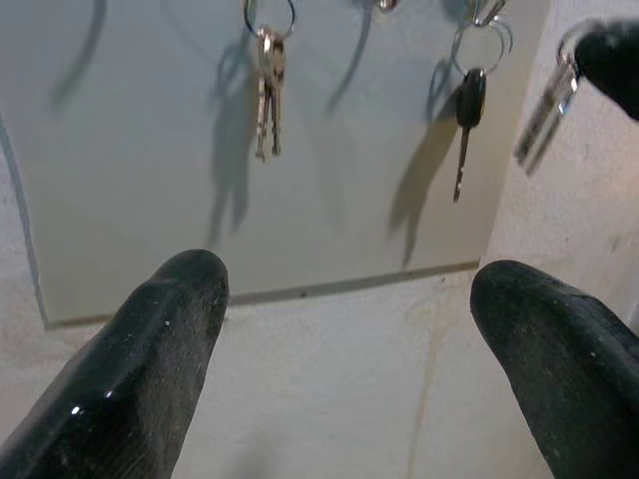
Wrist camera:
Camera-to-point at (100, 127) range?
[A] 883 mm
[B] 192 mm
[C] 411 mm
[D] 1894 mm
[B] 192 mm
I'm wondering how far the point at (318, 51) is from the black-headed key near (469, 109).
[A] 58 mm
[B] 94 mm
[B] 94 mm
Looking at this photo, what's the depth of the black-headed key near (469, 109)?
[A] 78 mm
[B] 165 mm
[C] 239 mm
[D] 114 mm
[C] 239 mm
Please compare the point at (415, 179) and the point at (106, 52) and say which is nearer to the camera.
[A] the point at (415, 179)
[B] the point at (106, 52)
[B] the point at (106, 52)
